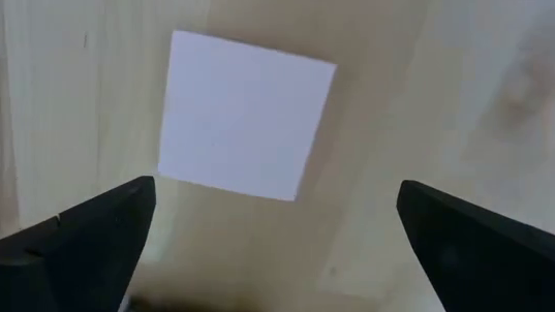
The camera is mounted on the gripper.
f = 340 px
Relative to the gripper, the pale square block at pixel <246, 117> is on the left.
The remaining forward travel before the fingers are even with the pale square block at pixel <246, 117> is 6.7 cm.
